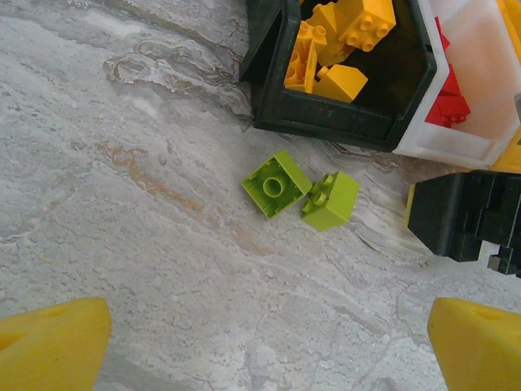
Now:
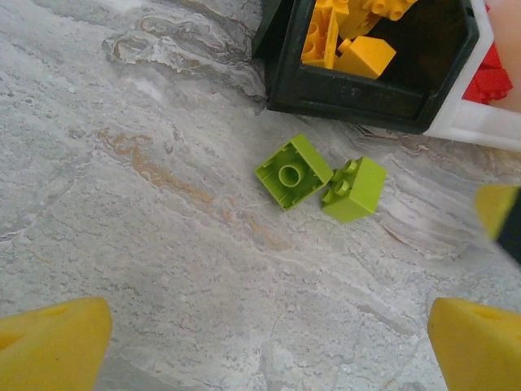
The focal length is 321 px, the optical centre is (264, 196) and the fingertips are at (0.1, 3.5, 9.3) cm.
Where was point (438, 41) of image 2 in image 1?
[403, 71]
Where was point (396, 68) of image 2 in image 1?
[368, 93]
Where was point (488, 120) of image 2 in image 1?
[450, 140]
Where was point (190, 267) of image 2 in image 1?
[181, 270]
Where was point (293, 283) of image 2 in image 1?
[275, 285]
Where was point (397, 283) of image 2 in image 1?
[370, 287]
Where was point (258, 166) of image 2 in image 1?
[244, 178]
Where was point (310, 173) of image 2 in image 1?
[291, 185]
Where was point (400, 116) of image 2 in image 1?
[372, 136]
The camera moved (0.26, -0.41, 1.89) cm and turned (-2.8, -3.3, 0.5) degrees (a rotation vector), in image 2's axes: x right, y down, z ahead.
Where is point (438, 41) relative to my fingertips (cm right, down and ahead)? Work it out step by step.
In image 1: (403, 71)
Lens distortion: small, but the parallax is too slight for a reliable depth
Depth: about 20.8 cm
Right of the camera: about 11.5 cm
Down from the camera: about -10.2 cm
From the fingertips = (right, down, depth) - fingertips = (11.5, -10.2, 20.8) - (0.1, 3.5, 9.3) = (11.4, -13.7, 11.5) cm
Between the fingers? no
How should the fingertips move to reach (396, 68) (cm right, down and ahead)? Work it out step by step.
In image 1: (368, 93)
Lens distortion: small
Corrected for the turn = (368, 93) rotated by (2.8, 3.3, -0.5) degrees = (390, 72)
Shift in x = 390 - 396 = -6 px, too small to triangulate
Depth: about 24.0 cm
Right of the camera: about 10.0 cm
Down from the camera: about -9.7 cm
From the fingertips = (right, down, depth) - fingertips = (10.0, -9.7, 24.0) - (0.1, 3.5, 9.3) = (9.9, -13.2, 14.7) cm
Between the fingers? no
